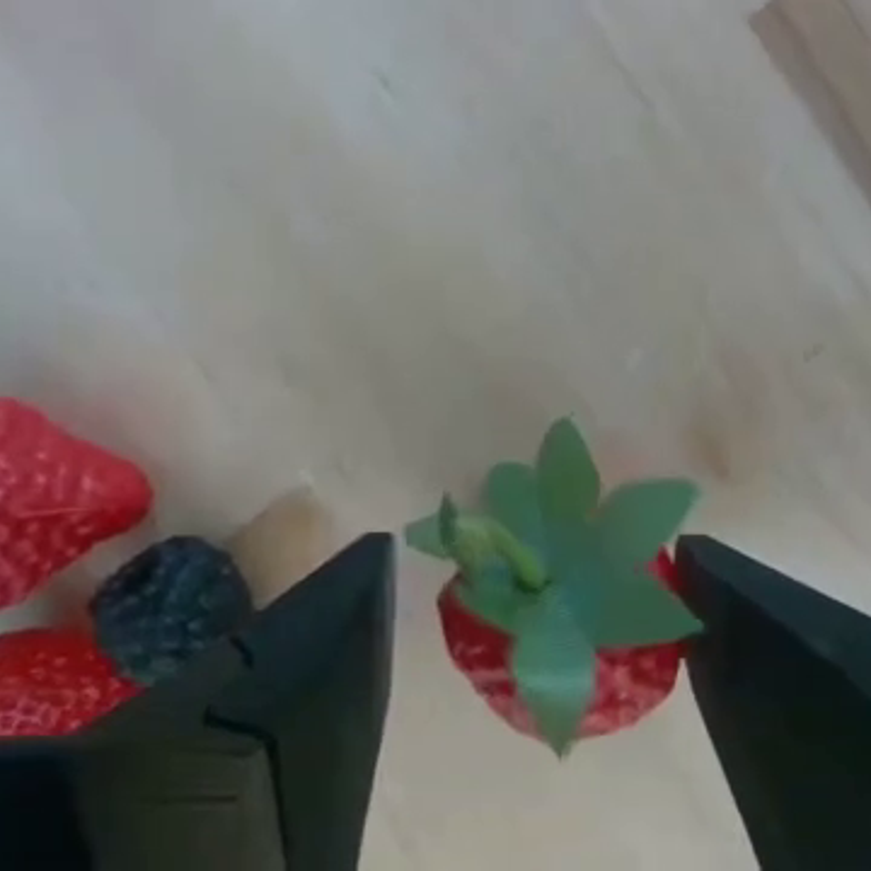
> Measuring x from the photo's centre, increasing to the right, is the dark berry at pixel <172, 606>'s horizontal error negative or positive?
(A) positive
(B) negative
(B) negative
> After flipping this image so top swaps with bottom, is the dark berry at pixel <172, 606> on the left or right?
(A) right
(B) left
(B) left
